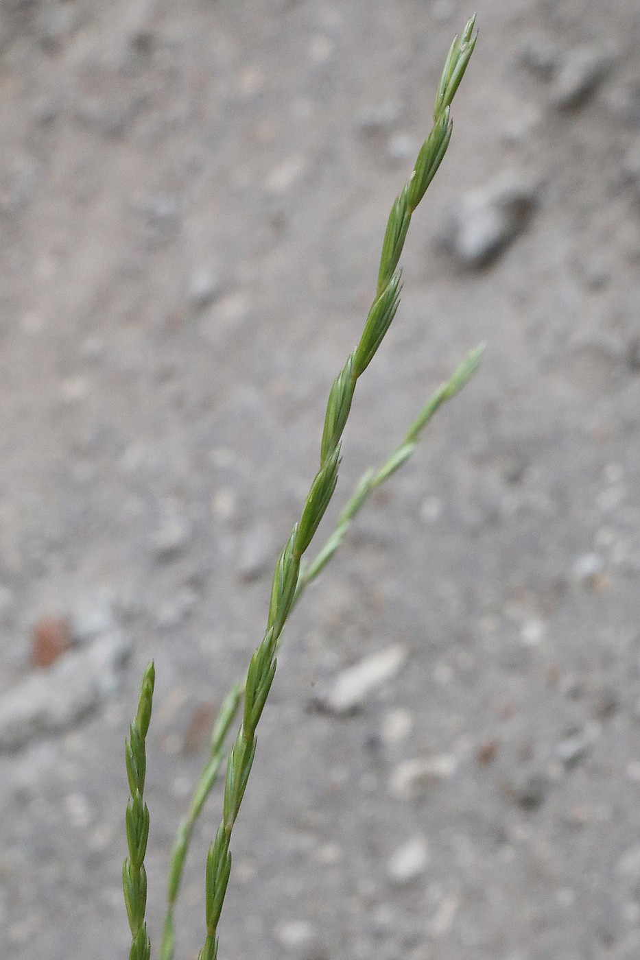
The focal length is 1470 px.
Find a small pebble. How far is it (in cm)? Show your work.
Pixel: (487, 219)
Edges: (450, 251), (532, 182)
Span in pixels = √((532 - 450)² + (251 - 182)²) = 107 px
Physical span ≈ 1.5 cm
Depth = focal length × physical span / span in pixels = 1470 × 1.5 / 107 = 20.6 cm
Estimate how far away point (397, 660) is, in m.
0.181
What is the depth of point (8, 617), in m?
0.207
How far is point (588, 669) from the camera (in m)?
0.170
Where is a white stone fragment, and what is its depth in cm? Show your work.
Pixel: (362, 681)
Edges: (325, 708), (405, 649)
Span in pixels = √((405 - 325)² + (708 - 649)²) = 99 px
Physical span ≈ 1.2 cm
Depth = focal length × physical span / span in pixels = 1470 × 1.2 / 99 = 17.8 cm
